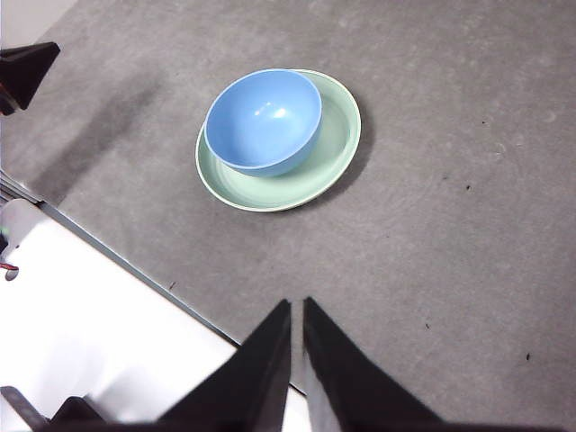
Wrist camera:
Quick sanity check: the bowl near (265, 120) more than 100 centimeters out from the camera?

no

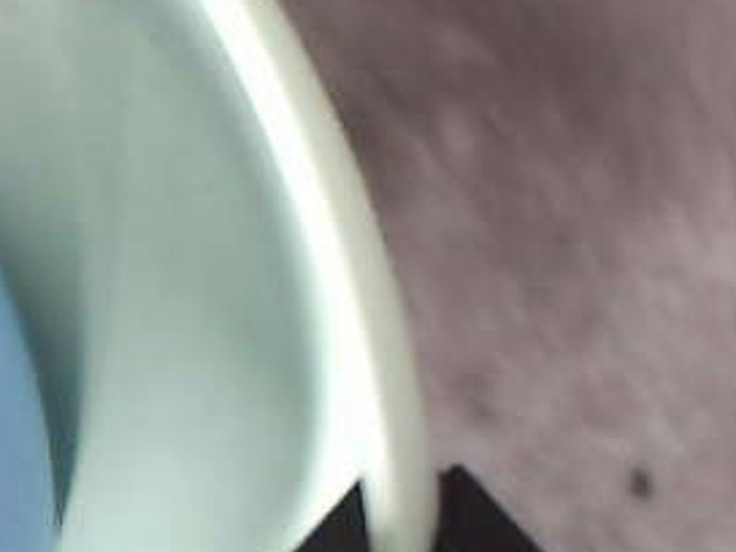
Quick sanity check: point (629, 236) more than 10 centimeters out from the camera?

yes

